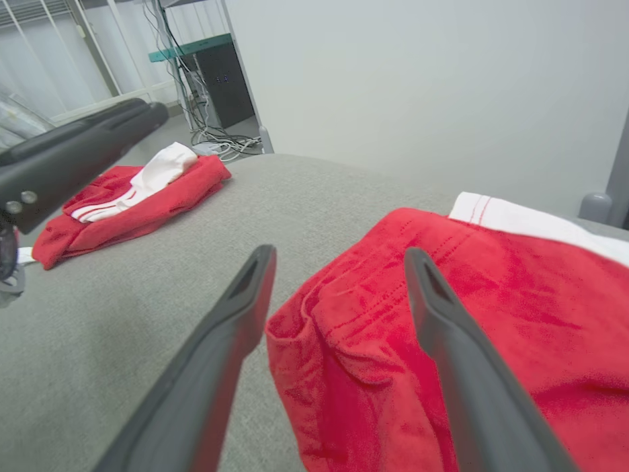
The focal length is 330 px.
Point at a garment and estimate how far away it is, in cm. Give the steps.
Pixel: (174, 159)
Endpoints: (85, 222), (190, 149)
Apparent size = sqrt((190 - 85)^2 + (222 - 149)^2) = 128 px
Actual size: about 14.1 cm
Distance from the camera = focal length * actual size / apparent size = 330 * 14.1 / 128 = 36.4 cm
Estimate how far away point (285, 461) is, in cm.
14.5
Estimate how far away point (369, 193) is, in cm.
35.6
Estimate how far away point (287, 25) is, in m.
0.771
